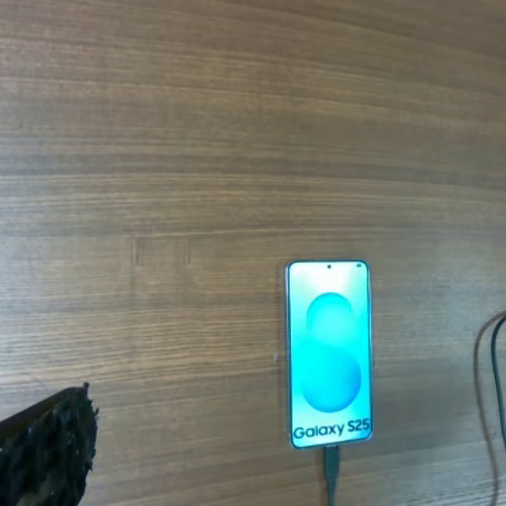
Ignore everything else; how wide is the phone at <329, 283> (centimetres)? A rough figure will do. That'd be about 7 centimetres.
